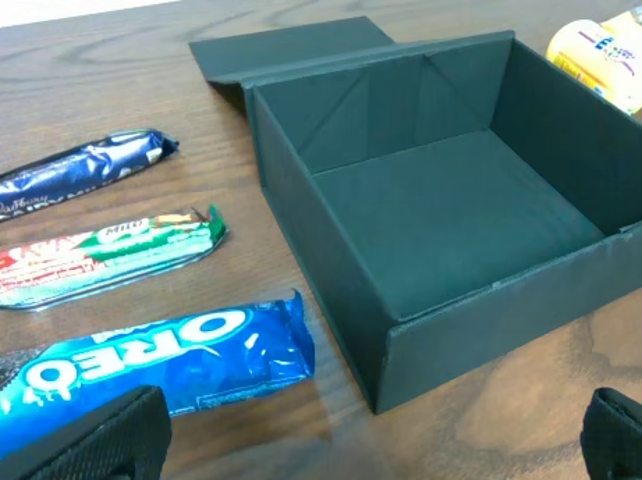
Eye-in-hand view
A pointer held at the Oreo packet at pixel (222, 355) should indicate the dark-blue glossy plastic snack packet at pixel (77, 171). Which way in the image does it aim horizontally, right or left?
Left
Which word wrongly describes where the dark-blue glossy plastic snack packet at pixel (77, 171) is relative to the Oreo packet at pixel (222, 355), left or right?
Right
Which side of the green packet at pixel (29, 277) do I nudge, right or left, so it ends up farther from the middle of the image?
Right
If you stood beside the camera facing the same way as the lens, which side is the green packet at pixel (29, 277) on, left or right?
Left
